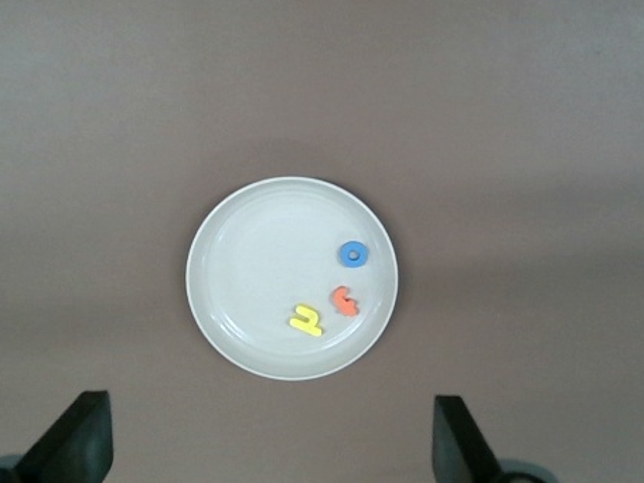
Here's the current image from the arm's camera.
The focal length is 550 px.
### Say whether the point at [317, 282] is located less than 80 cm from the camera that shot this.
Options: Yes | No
Yes

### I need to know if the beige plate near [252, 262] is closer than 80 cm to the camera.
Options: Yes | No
Yes

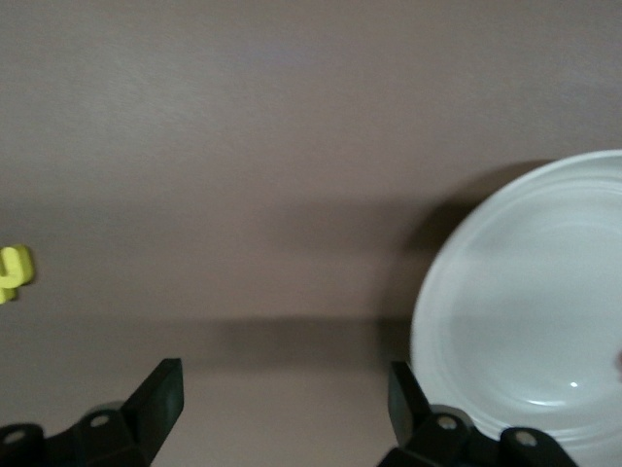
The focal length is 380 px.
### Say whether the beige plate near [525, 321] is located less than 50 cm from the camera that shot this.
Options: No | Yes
Yes

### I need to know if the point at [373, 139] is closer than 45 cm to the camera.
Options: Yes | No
Yes

